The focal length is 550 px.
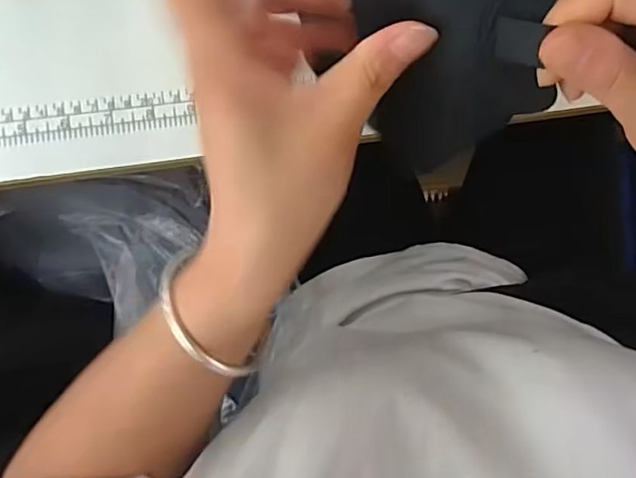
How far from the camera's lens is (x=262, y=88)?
0.202m

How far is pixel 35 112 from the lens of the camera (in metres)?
0.377

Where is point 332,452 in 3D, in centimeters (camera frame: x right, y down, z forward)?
(0.9, 8.6, 24.7)

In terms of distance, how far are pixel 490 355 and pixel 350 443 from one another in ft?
0.282

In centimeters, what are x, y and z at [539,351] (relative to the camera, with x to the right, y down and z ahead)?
(11.5, 5.8, 27.6)

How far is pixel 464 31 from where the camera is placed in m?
0.187

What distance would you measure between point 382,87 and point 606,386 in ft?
0.574

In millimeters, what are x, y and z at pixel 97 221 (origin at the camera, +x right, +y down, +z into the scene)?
(-161, -18, 468)

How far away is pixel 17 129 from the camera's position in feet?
1.242

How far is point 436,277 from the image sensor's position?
454mm

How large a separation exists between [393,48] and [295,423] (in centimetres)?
17.5

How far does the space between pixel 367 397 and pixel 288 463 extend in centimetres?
4.2

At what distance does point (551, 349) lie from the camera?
27.6 cm

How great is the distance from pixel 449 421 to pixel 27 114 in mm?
310

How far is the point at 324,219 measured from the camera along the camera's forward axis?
234 millimetres

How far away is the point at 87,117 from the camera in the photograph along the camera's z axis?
375 millimetres

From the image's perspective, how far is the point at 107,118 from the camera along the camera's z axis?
0.374 metres
